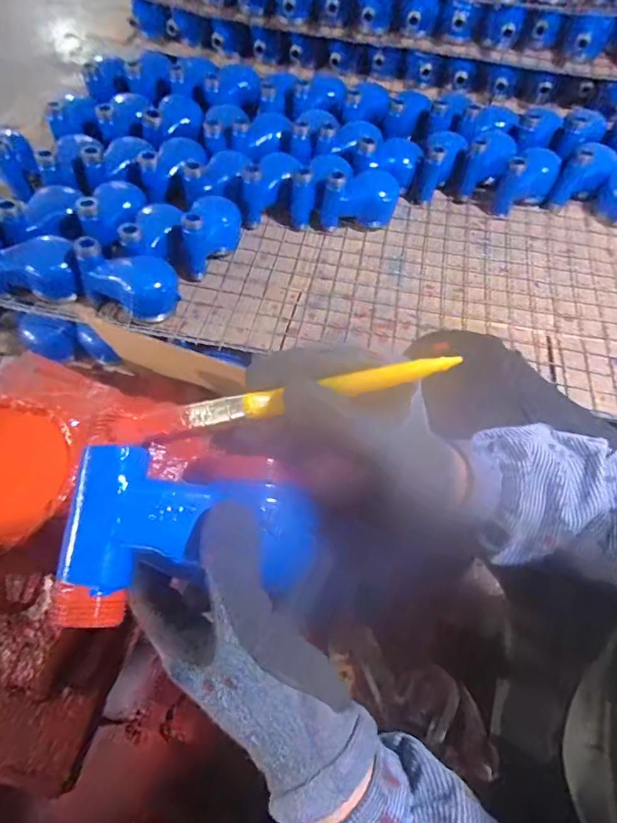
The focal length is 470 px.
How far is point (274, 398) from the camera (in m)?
0.233
